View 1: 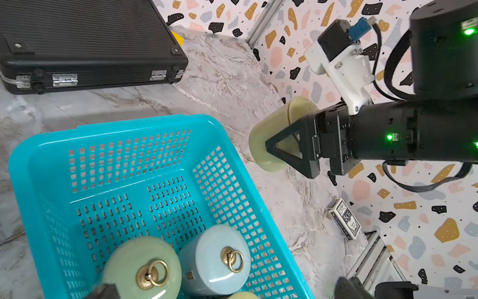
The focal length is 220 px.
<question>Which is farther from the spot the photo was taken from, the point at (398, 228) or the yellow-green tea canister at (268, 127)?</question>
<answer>the point at (398, 228)</answer>
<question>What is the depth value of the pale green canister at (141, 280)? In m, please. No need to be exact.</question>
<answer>0.21 meters</answer>
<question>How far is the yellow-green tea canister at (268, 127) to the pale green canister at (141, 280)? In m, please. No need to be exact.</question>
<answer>0.24 meters</answer>
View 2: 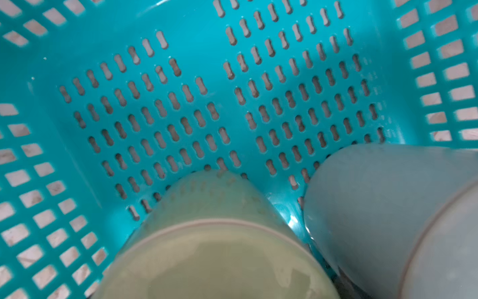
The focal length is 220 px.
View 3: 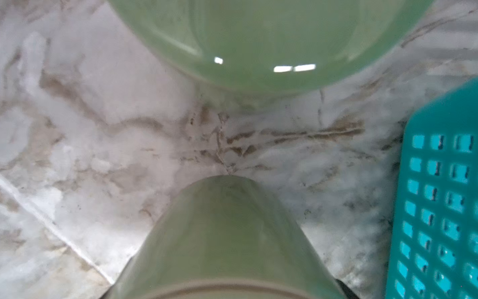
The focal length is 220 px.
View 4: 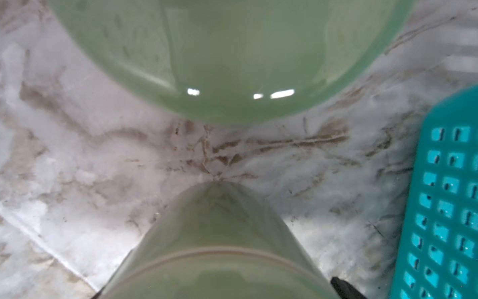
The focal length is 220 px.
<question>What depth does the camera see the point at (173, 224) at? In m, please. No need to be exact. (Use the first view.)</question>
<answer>0.35 meters</answer>
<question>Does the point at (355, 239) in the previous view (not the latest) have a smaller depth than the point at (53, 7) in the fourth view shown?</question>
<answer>no</answer>
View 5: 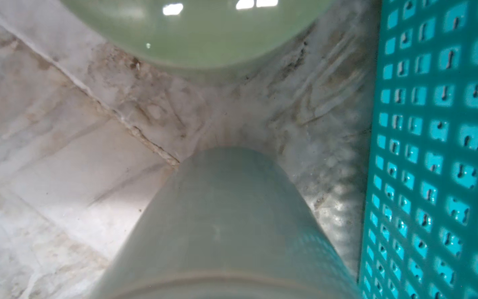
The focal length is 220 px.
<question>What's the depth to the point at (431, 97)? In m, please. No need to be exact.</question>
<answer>0.09 meters</answer>
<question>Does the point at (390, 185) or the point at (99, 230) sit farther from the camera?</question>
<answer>the point at (99, 230)</answer>
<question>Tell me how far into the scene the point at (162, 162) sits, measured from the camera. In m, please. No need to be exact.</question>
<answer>0.14 meters</answer>
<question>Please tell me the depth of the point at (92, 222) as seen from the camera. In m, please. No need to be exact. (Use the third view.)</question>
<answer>0.13 meters</answer>
